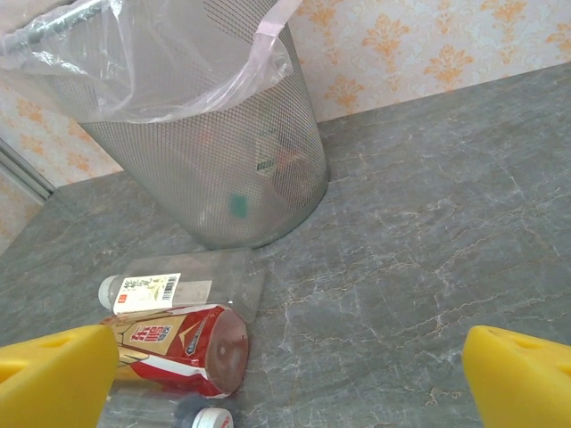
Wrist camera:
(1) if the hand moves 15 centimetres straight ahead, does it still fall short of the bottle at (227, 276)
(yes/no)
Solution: yes
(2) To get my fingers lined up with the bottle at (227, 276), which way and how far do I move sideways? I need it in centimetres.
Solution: left 6.2
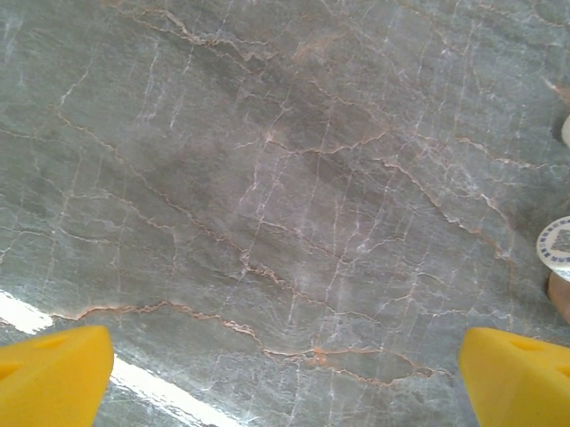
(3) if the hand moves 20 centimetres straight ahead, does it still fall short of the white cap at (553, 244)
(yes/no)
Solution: no
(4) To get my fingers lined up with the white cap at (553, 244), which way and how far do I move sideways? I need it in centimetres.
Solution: right 13.3
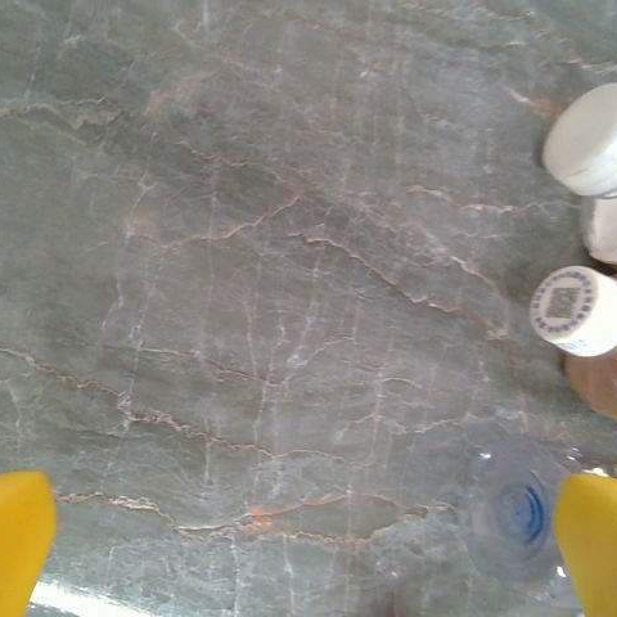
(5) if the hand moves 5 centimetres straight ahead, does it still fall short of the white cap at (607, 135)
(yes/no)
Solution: yes
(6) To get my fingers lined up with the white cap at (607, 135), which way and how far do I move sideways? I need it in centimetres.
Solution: right 11.2
